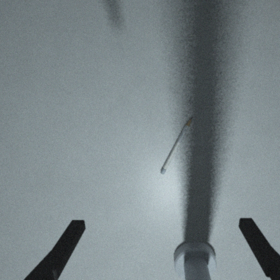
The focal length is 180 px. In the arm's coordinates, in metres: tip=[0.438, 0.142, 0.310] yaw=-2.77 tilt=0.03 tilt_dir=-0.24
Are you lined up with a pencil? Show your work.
Pencil: pixel (175, 147)
Spot straight below the gripper: (164, 137)
Error right in the picture ~ 0.019 m
Error up in the picture ~ -0.016 m
Picture right, in the arm's axes = (cos(yaw), sin(yaw)) = (cos(-2.77), sin(-2.77)) = (-0.932, -0.363)
Picture up, in the arm's axes = (-sin(yaw), cos(yaw)) = (0.363, -0.932)
Move = error right * picture right + error up * picture up = 0.019 * (-0.932, -0.363) + (-0.016) * (0.363, -0.932) = (-0.024, 0.008) m
Target = tip + move = (0.438, 0.142) + (-0.024, 0.008) = (0.414, 0.150) m
Distance to move = sqrt((-0.024)**2 + 0.008**2) = 0.025 m
Lined up (within 0.02 m)? 0.025 >= 0.02, so no
